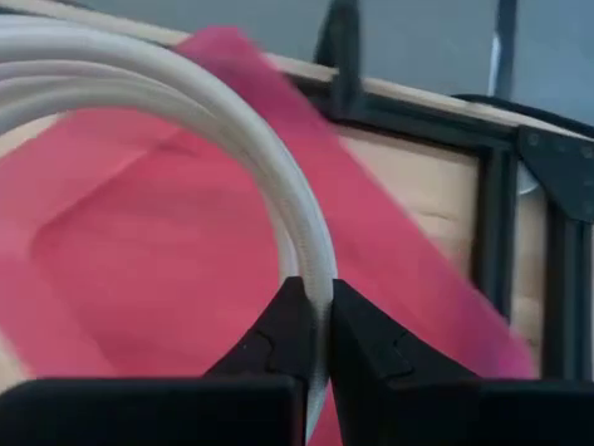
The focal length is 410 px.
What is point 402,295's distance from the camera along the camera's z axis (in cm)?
26.8

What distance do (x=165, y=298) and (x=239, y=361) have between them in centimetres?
20.2

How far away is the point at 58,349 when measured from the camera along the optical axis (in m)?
0.24

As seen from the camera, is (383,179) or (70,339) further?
(383,179)

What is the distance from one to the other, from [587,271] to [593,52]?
163.1 cm

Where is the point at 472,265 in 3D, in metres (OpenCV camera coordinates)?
(0.119, 0.029, 0.282)

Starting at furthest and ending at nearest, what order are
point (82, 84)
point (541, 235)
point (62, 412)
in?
point (541, 235) → point (82, 84) → point (62, 412)

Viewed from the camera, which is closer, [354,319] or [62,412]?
[62,412]

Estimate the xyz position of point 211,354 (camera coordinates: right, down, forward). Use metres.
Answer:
(-0.053, 0.081, 0.247)

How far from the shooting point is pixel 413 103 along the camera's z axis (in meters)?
0.29

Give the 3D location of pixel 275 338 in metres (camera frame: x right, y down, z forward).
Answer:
(-0.004, 0.020, 0.071)

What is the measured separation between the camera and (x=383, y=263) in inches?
10.60

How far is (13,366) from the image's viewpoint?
23.2 cm

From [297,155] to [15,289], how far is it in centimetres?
19.9

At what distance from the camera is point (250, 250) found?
0.27m

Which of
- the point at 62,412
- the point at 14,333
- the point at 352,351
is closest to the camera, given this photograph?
the point at 62,412

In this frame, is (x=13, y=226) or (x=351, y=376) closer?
(x=351, y=376)

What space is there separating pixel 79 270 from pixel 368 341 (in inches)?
9.10

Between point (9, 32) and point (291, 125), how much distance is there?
0.21 m

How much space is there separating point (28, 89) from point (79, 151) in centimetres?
19.0

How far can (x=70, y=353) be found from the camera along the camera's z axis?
237 millimetres

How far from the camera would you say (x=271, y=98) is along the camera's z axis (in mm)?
287

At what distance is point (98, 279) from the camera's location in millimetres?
248
